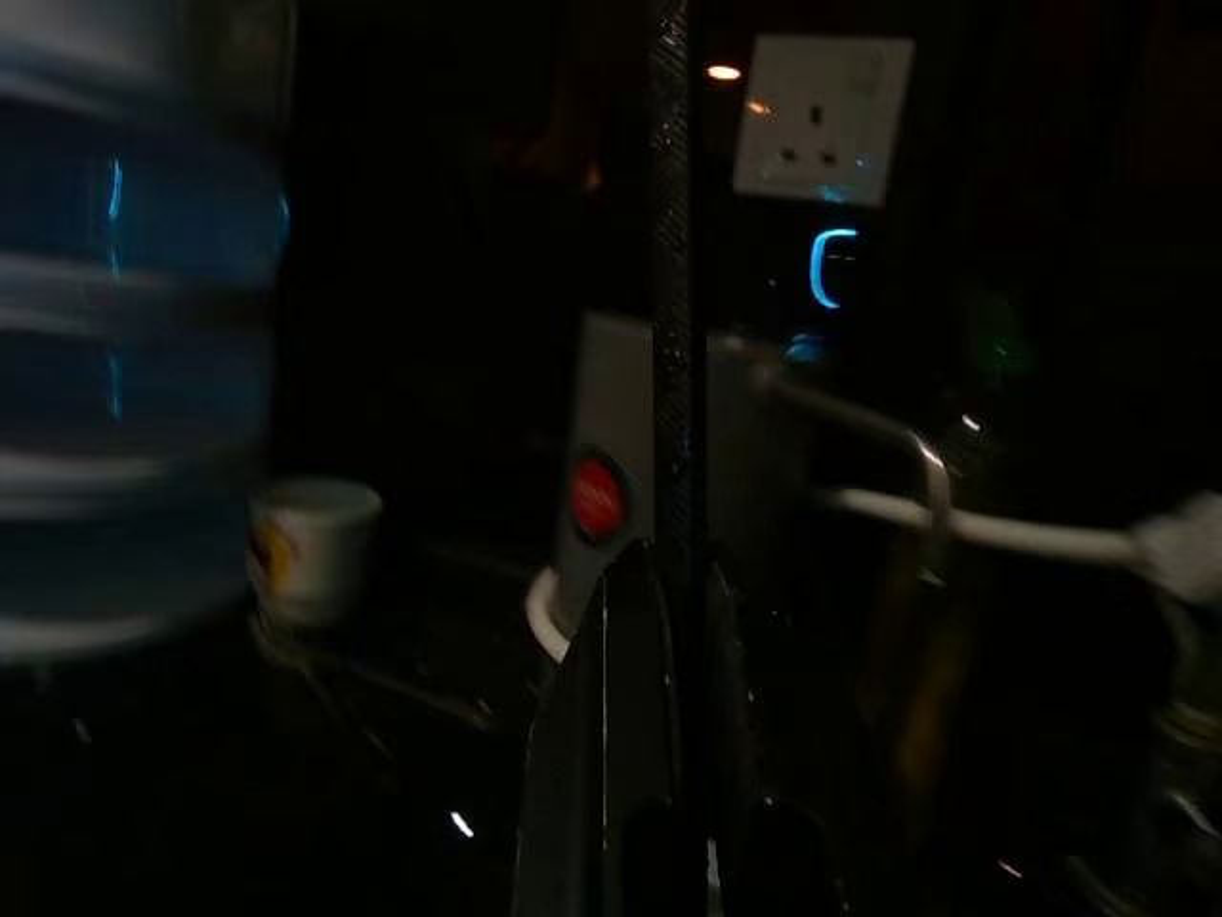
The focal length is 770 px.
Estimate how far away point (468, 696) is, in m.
0.43
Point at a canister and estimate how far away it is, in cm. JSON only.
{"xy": [602, 480], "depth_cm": 37.4}
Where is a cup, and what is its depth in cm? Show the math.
Position in the image: (308, 545)
Opposite edges: (252, 554), (367, 554)
Size in pixels = 367 - 252 = 115 px
Actual size: about 7.0 cm
Depth = focal length * actual size / size in pixels = 770 * 7.0 / 115 = 46.9 cm
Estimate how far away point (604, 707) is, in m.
0.07
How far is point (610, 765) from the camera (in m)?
0.07
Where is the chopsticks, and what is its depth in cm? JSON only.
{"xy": [667, 251], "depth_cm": 9.8}
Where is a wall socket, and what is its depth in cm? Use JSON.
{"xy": [821, 115], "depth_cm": 43.6}
